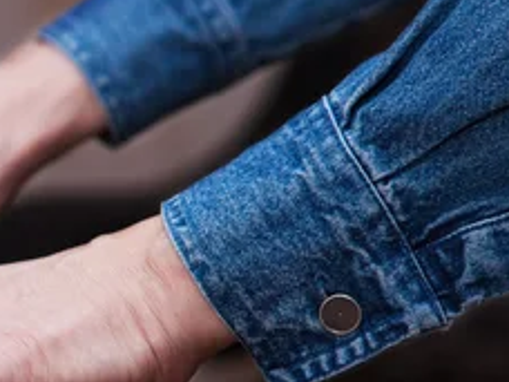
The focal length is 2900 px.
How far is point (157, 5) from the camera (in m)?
1.442
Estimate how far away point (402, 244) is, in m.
1.067
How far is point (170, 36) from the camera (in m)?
1.443
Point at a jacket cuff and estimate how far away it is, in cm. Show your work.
Location: (302, 255)
Edges: (231, 164), (376, 354)
Size in the image = √((376 - 231)² + (354 - 164)²) = 239 px
Physical size ≈ 8.9 cm
Distance from the camera = focal length · physical size / size in the image = 2900 · 8.9 / 239 = 108.0 cm
